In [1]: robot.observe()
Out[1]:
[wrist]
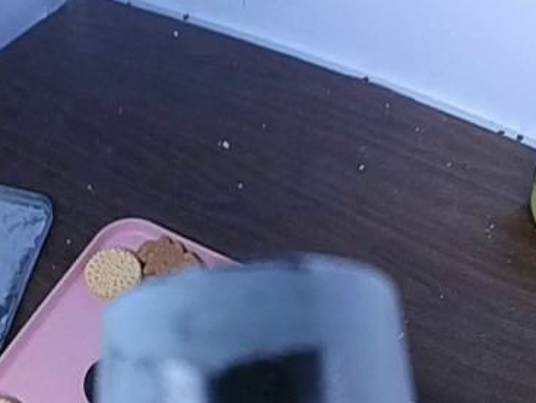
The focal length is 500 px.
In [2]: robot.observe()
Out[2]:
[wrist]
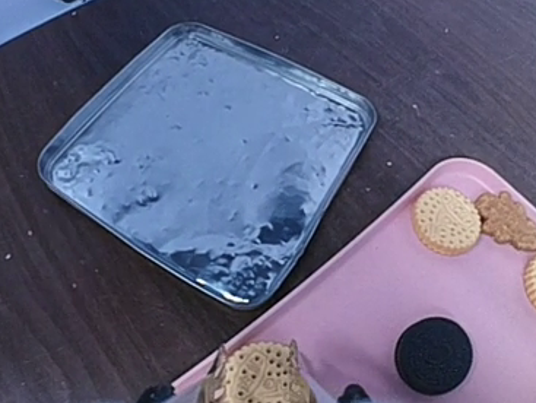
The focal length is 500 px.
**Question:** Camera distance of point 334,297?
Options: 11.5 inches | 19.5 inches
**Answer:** 11.5 inches

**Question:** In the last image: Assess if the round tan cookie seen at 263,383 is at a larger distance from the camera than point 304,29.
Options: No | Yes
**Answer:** No

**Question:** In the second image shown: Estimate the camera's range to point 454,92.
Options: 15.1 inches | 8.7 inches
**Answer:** 15.1 inches

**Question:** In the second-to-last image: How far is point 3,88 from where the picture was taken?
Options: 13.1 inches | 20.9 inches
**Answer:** 20.9 inches

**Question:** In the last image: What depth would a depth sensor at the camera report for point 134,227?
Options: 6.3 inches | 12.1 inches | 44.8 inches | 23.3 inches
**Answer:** 12.1 inches

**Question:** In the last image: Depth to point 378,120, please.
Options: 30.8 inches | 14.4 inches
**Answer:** 14.4 inches

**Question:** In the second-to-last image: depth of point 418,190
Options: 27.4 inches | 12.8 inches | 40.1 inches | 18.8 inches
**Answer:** 18.8 inches

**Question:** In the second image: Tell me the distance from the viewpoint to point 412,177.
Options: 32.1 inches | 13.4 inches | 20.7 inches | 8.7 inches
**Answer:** 13.4 inches

